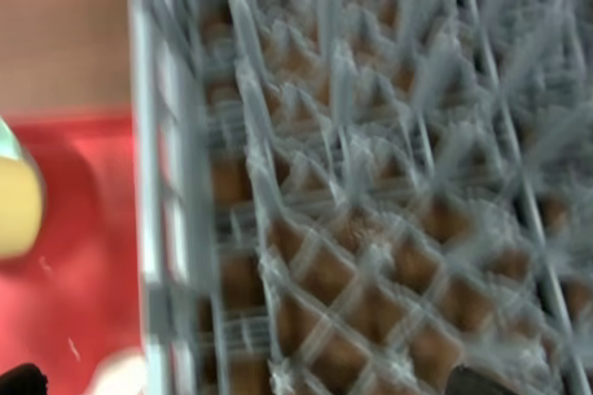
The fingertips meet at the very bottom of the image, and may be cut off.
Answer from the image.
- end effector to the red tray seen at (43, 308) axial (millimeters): 196
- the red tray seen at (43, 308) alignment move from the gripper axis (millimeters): left by 157, down by 117
